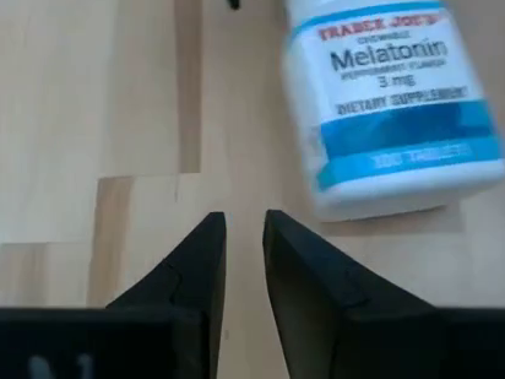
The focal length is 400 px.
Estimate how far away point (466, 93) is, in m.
0.105
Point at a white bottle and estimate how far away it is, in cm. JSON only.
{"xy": [403, 151], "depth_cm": 10.2}
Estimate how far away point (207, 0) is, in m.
0.181
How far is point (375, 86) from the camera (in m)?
0.107
